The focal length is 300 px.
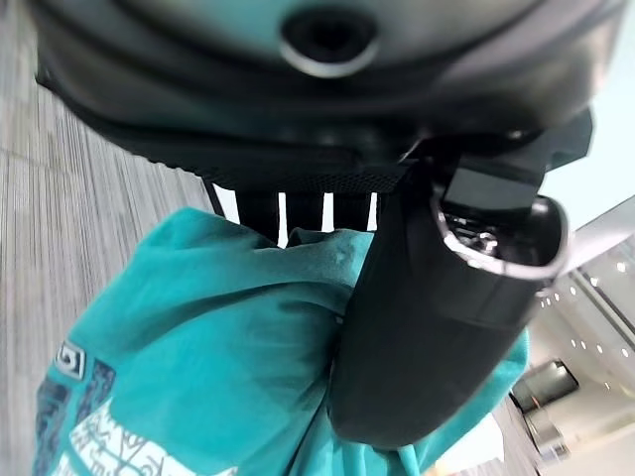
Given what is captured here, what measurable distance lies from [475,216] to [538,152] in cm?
1.8

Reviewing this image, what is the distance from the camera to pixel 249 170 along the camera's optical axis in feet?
0.26

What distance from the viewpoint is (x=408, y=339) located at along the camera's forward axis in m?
0.07

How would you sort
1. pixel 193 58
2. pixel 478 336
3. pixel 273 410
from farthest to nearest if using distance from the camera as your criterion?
pixel 273 410 > pixel 478 336 > pixel 193 58

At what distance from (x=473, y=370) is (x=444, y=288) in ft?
0.09

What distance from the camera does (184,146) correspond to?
6.1cm

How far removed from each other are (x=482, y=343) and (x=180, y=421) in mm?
91

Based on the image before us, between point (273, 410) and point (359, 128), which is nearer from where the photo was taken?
point (359, 128)

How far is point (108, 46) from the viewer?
0.147 feet

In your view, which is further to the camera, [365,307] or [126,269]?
[126,269]

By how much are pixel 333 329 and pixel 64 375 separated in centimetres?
9.5

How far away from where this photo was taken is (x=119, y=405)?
0.321 ft

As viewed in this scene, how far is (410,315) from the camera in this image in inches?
2.69

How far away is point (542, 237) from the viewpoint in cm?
6.2

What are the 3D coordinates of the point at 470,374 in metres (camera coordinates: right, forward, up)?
(0.034, 0.074, -0.031)

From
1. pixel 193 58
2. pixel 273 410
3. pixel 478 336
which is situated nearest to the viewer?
pixel 193 58

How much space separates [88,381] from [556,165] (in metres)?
0.16

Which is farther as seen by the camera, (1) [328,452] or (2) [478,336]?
(1) [328,452]

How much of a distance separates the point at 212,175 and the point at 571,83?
3.17 inches

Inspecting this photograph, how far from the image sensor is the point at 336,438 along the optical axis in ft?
0.33

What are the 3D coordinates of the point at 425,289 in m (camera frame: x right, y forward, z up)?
(0.020, 0.064, -0.008)

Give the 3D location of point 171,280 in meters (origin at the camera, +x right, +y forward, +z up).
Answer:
(-0.054, 0.102, -0.010)

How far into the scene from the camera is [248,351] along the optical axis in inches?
3.70
